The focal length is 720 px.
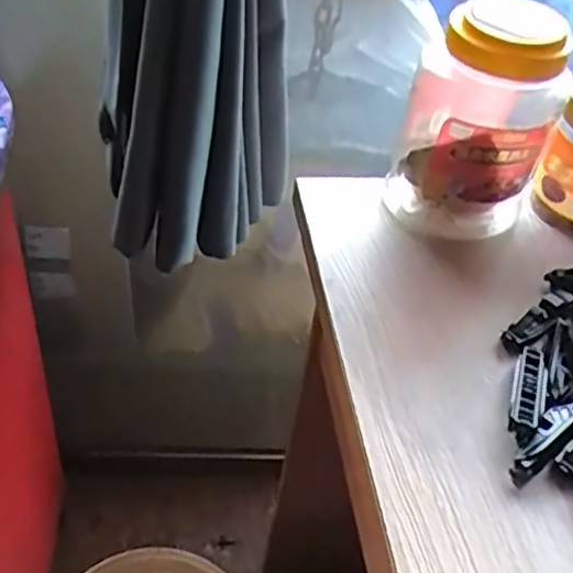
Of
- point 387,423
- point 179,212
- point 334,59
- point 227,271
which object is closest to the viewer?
point 387,423

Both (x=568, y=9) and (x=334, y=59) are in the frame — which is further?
(x=334, y=59)

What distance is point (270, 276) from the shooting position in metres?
1.36

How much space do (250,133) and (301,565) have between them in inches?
21.16

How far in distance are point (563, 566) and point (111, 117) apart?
491 millimetres

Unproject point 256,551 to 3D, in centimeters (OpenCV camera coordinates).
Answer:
(-4.9, 43.8, 118.9)

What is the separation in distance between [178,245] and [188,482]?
2.143 ft

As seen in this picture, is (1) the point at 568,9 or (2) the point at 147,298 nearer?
(1) the point at 568,9

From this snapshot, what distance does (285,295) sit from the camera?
138.9 cm

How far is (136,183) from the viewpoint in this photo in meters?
0.61

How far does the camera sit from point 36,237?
1083mm

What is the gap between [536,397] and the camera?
0.45 m

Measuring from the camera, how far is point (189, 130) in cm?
59.5

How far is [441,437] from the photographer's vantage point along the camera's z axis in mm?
444

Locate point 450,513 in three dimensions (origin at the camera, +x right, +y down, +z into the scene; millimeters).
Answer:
(92, 128, 407)

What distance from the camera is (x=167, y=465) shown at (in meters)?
1.18

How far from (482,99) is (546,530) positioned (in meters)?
0.32

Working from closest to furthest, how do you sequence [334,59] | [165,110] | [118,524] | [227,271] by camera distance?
[165,110]
[334,59]
[118,524]
[227,271]

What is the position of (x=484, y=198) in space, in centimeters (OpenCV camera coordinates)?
(15.5, -6.9, 56.3)

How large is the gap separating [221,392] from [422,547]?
108.0 cm

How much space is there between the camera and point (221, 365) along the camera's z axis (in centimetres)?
142.3

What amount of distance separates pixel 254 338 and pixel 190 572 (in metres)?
0.60

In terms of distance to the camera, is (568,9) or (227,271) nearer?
(568,9)
